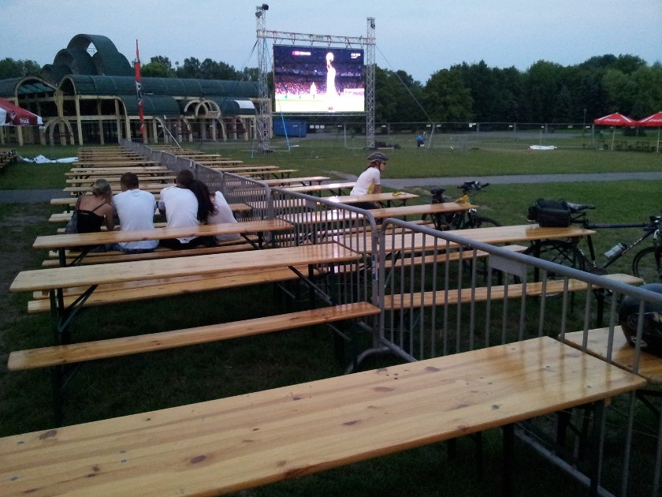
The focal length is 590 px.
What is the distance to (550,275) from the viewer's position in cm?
681

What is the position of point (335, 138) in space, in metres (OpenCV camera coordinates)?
(0.30, -7.49, 40.26)

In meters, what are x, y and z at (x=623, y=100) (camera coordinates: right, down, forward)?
(37.76, -19.06, 76.30)

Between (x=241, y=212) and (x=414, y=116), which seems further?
(x=414, y=116)

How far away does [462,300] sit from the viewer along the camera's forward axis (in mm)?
4639

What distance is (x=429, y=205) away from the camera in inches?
324

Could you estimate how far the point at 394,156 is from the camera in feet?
102

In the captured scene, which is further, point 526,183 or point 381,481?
point 526,183

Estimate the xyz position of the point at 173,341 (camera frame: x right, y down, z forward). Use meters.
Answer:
(-1.12, 0.66, 4.22)

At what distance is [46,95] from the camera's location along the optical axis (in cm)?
5216

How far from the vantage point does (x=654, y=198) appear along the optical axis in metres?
14.8

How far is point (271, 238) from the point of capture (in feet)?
23.8

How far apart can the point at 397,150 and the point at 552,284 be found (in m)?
31.4

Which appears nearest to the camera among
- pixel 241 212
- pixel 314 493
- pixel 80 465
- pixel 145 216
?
pixel 80 465

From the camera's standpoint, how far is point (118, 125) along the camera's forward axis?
51146 mm

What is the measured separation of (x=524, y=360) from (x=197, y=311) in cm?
413

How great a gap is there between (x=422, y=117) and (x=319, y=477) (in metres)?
78.1

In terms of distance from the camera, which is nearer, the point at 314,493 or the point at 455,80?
the point at 314,493

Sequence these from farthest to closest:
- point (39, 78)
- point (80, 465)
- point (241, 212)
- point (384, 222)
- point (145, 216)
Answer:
point (39, 78) > point (241, 212) > point (145, 216) > point (384, 222) > point (80, 465)

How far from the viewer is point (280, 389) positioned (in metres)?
2.69

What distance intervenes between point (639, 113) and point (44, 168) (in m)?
70.6

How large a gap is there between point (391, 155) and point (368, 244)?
26.8 meters

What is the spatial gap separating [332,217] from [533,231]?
7.47 ft
